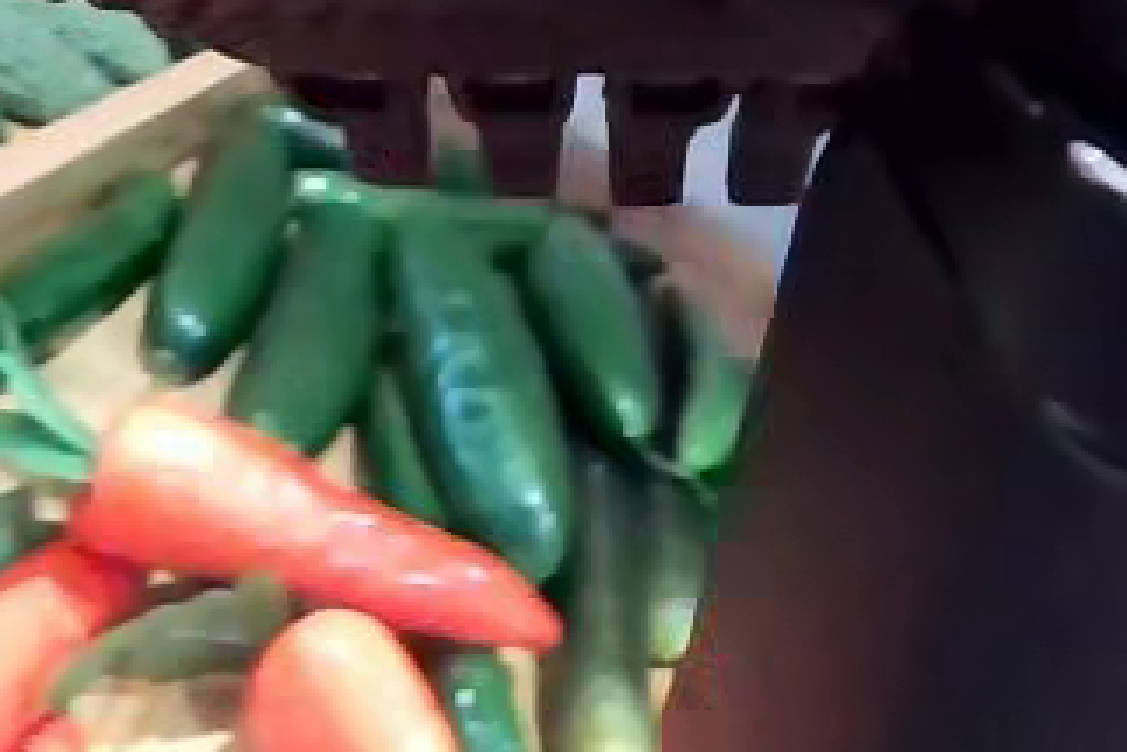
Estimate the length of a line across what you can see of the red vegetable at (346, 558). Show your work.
True size ≈ 14.0 cm
Edge pixels: (99, 460), (554, 641)
Size in the image = √((554 − 99)² + (641 − 460)²) = 490 px
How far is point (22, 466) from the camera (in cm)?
27.3
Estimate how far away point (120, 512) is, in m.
0.257
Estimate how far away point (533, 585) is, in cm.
34.4
